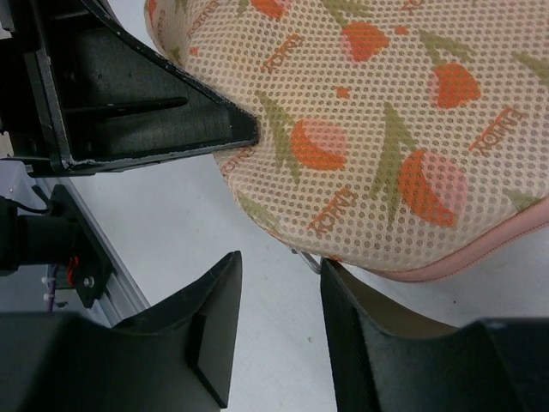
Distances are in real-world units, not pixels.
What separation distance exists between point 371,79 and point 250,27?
63 mm

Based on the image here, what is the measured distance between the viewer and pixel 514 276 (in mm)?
173

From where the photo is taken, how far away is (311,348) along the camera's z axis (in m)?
0.242

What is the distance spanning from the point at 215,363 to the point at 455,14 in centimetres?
16.5

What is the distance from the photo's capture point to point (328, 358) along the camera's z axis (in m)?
0.233

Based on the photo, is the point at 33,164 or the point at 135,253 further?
the point at 135,253

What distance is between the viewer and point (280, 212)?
0.140 m

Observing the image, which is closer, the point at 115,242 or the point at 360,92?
the point at 360,92

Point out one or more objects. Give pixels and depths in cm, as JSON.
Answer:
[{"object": "bag", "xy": [386, 129], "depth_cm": 13.3}]

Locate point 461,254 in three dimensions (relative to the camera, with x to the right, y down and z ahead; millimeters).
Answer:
(65, 16, 122)

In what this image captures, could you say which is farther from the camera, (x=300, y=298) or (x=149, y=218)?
(x=149, y=218)

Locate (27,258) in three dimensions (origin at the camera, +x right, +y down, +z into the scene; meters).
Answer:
(-0.299, 0.056, 0.392)

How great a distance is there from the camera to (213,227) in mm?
313

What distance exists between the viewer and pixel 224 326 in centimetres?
10.1

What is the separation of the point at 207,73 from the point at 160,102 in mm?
27

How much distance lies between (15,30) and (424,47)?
0.527ft

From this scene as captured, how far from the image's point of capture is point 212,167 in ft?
1.046

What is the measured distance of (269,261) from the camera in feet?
0.886
